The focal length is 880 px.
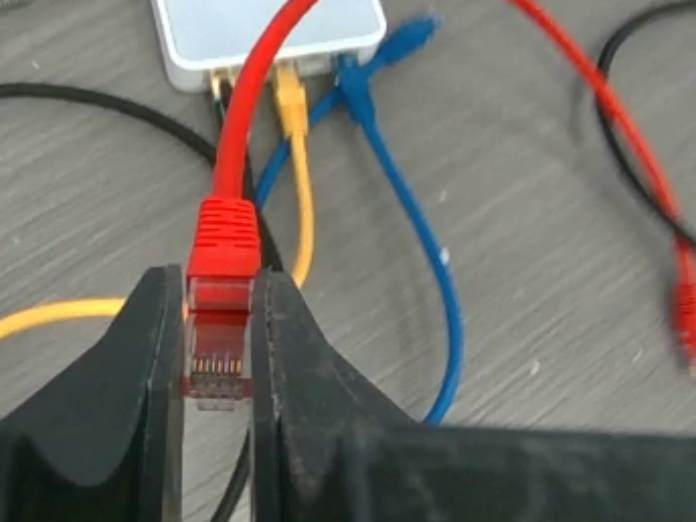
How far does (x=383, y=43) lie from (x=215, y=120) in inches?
3.63

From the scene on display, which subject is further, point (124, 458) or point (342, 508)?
point (124, 458)

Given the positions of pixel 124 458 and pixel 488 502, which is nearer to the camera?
pixel 488 502

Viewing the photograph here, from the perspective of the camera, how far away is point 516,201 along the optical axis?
42.6 cm

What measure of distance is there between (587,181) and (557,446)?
1.375 ft

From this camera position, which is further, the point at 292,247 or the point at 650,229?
the point at 650,229

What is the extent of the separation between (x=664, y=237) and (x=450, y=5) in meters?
0.154

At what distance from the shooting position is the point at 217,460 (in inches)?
14.23

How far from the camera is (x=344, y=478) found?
43 mm

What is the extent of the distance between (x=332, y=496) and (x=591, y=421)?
379mm

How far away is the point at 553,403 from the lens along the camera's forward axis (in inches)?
15.87

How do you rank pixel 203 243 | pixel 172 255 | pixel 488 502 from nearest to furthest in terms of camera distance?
pixel 488 502
pixel 203 243
pixel 172 255

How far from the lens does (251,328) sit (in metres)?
0.124

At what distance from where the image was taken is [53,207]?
372 millimetres

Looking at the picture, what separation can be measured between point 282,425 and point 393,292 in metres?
0.318

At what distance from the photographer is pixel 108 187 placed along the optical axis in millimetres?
380

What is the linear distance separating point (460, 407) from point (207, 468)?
0.112m

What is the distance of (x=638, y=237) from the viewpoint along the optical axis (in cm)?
43.6

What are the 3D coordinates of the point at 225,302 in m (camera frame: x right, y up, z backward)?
(-0.021, -0.007, -0.145)

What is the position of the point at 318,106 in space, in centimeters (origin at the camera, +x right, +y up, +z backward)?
(-1.5, 7.3, -40.8)

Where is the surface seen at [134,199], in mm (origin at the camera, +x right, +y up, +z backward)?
(-96, 27, -382)

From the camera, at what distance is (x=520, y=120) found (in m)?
0.439

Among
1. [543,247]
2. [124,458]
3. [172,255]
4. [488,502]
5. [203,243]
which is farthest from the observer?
[543,247]
